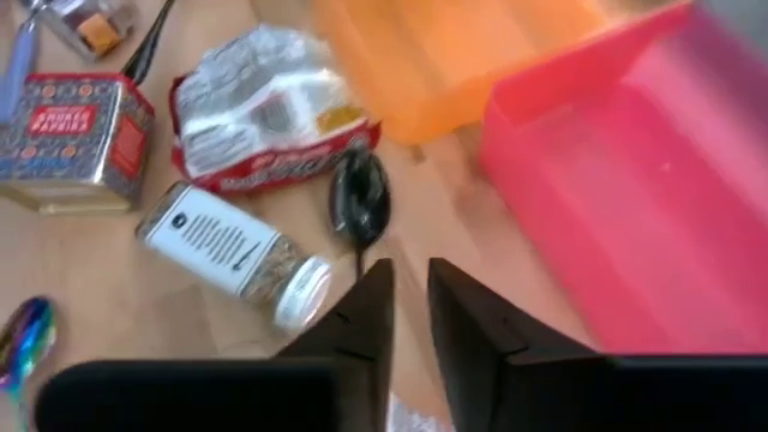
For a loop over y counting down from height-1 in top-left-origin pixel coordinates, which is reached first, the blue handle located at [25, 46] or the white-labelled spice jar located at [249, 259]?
The white-labelled spice jar.
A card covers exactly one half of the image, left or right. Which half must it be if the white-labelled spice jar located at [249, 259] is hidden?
Left.
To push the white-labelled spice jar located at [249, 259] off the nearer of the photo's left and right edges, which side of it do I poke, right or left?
Right.
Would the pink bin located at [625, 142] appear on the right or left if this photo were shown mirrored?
Left.
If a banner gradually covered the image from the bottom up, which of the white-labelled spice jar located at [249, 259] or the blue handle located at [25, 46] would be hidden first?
The white-labelled spice jar.
